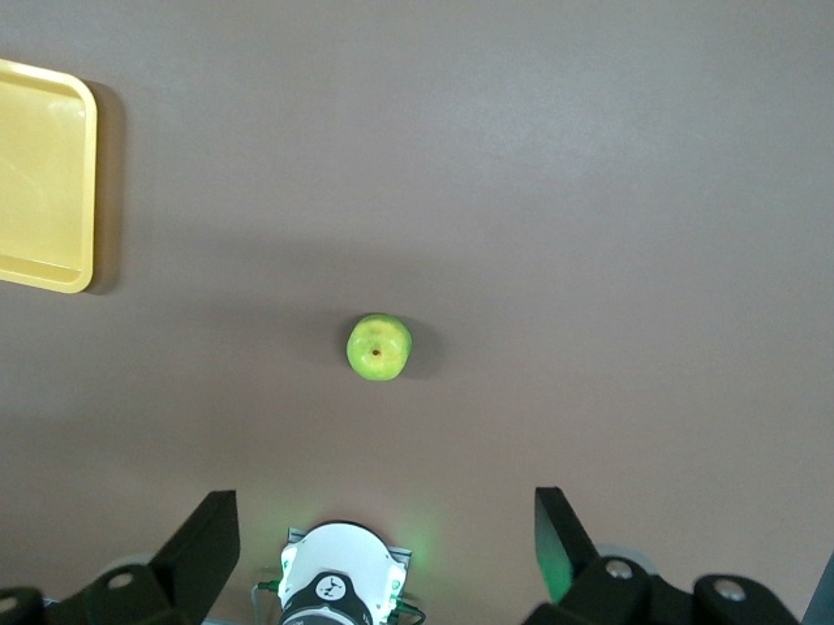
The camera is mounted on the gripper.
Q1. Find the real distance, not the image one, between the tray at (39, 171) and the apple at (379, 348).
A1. 0.485 m.

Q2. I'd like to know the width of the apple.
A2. 0.077 m.

